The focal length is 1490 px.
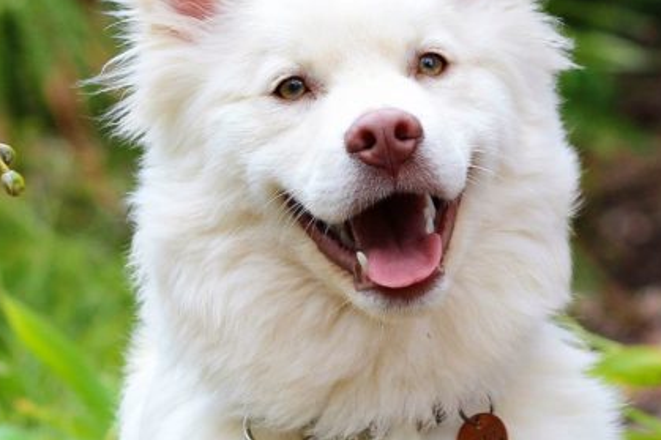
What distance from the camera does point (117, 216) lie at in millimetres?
5925

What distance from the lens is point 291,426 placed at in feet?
7.55

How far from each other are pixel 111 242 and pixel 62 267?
0.72 m

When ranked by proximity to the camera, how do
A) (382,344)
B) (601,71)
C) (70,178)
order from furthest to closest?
1. (601,71)
2. (70,178)
3. (382,344)

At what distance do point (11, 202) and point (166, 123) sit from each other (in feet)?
10.3

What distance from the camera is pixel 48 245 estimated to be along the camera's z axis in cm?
516

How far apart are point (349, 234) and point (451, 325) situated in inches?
8.7

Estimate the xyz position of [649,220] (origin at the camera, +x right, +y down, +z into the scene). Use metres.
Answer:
(1.63, 0.00, 7.61)

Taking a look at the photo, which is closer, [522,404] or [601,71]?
[522,404]

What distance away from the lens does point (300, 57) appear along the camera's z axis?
2319 mm

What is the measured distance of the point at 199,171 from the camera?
238 cm

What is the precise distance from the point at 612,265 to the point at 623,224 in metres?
0.51

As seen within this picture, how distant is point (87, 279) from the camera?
16.6 ft

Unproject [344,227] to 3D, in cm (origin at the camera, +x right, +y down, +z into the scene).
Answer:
(2, 1, 227)

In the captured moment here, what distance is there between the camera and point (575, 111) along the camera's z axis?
783cm

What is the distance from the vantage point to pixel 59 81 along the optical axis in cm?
624

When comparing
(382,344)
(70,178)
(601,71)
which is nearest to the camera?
(382,344)

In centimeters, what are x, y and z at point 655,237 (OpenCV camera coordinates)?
(162, 9, 742)

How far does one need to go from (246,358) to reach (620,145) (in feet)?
20.4

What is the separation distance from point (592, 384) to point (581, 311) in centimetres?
389

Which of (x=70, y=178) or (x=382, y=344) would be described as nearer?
(x=382, y=344)

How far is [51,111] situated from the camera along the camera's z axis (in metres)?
6.54
